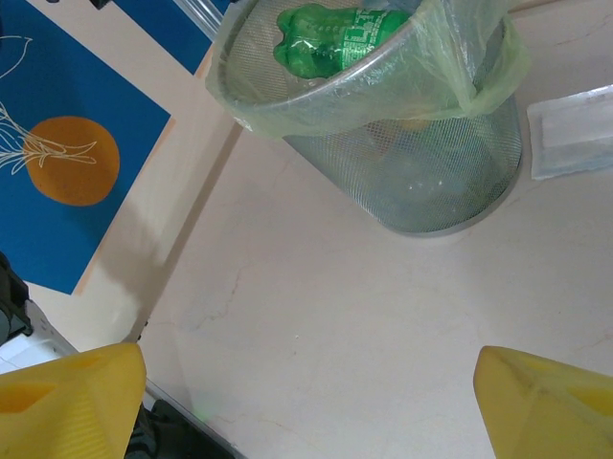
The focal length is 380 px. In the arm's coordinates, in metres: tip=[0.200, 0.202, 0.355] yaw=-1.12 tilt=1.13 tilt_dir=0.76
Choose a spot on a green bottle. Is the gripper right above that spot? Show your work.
Green bottle: at (324, 40)
Spot straight below the gripper: (519, 441)
Offset right in the picture ≈ -0.033 m
Offset up in the picture ≈ 0.276 m
Picture right, in the arm's axes = (cos(yaw), sin(yaw)) = (cos(-1.12), sin(-1.12)) = (0.436, -0.900)
Picture up, in the arm's axes = (-sin(yaw), cos(yaw)) = (0.900, 0.436)
Move = offset right · picture right + offset up · picture up = -0.033 · (0.436, -0.900) + 0.276 · (0.900, 0.436) = (0.234, 0.150) m
New position = tip + move = (0.200, 0.202) + (0.234, 0.150) = (0.434, 0.352) m
Distance to move = √(0.234² + 0.150²) = 0.278 m
Lined up (within 0.02 m)? 0.278 ≥ 0.02, so no
